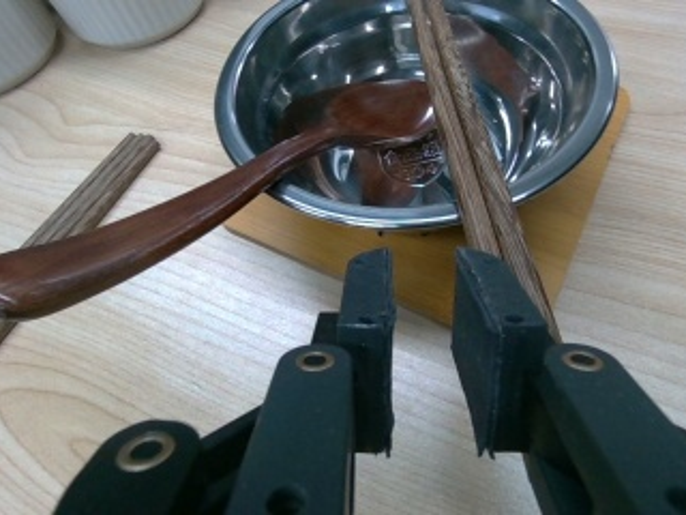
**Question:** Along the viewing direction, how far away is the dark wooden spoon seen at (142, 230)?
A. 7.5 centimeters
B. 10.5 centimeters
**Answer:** B.

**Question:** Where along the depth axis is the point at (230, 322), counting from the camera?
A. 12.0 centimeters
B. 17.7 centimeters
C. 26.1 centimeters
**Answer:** B.

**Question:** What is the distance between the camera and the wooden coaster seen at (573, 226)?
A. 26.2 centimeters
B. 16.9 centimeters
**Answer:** B.

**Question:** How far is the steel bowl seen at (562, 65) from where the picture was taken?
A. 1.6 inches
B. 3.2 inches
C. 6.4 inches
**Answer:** C.

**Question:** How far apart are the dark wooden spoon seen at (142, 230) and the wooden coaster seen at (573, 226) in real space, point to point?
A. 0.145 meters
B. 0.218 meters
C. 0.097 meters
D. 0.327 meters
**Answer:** A.

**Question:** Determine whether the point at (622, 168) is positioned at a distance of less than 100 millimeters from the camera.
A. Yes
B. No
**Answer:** B.

